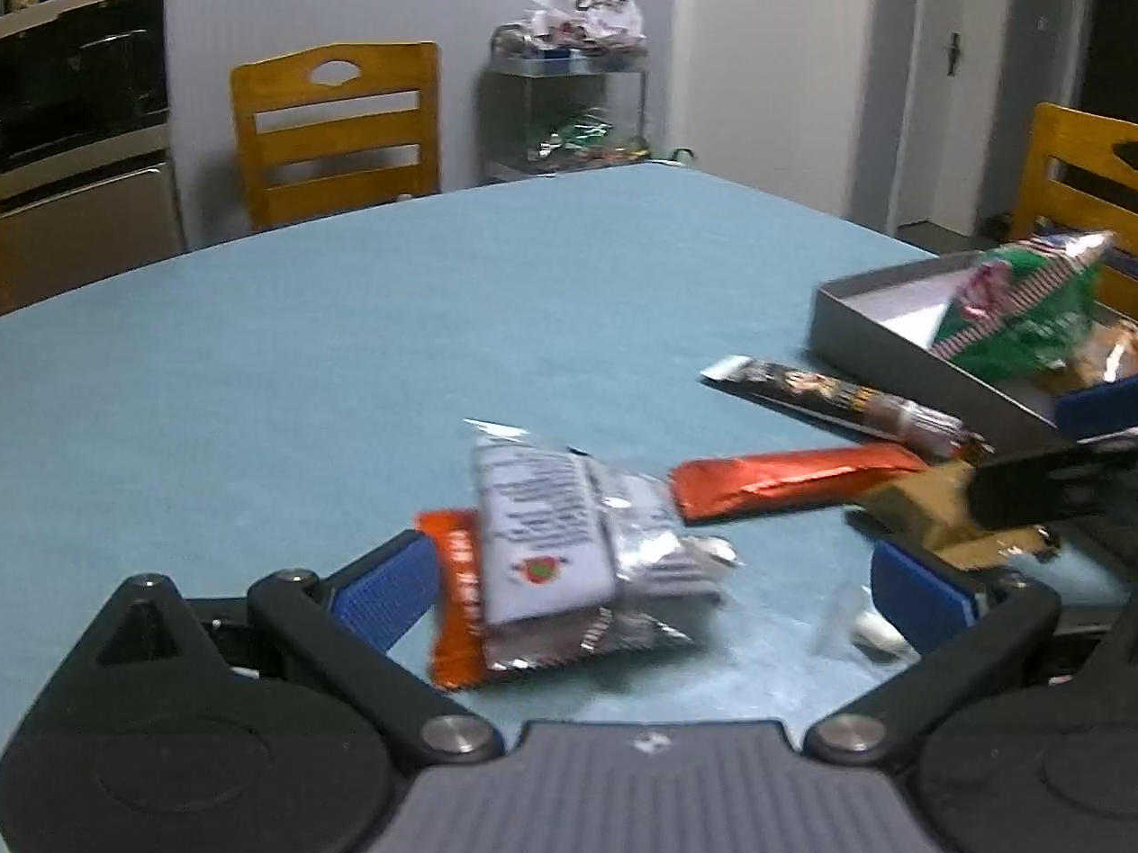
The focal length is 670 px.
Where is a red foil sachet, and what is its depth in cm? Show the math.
Position in the image: (745, 485)
Edge pixels: (795, 451), (802, 507)
Size in pixels = sqrt((802 - 795)^2 + (507 - 451)^2) = 56 px
True size ≈ 2.4 cm
Distance = focal length * true size / size in pixels = 670 * 2.4 / 56 = 28.7 cm
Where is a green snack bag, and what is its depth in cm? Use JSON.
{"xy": [1020, 315], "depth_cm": 30.1}
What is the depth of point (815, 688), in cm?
19.6
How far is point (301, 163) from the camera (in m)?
1.274
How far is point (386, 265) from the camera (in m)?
0.484
